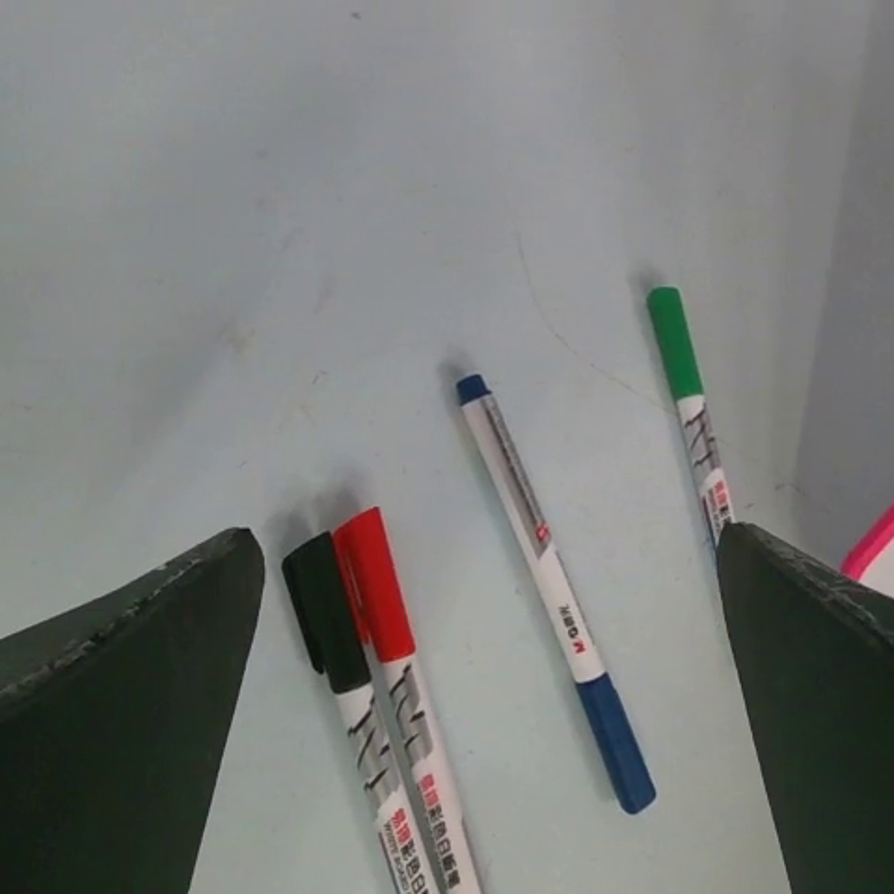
<question>For a narrow frame that holds only half the photo, left or right, which half should go in so the green marker seen at (667,315) is included?</question>
<answer>right</answer>
<question>Would tapping the green marker seen at (667,315) from the left move it closer to the middle of the image?</question>
<answer>no</answer>
<question>Say the blue-capped marker seen at (596,690) is blown leftward. Does it drift toward the middle or the edge of the image?</question>
<answer>the middle</answer>
<question>Pushed sideways the short way to the frame's border, which border does the blue-capped marker seen at (596,690) hit, left or right?</question>
<answer>right</answer>
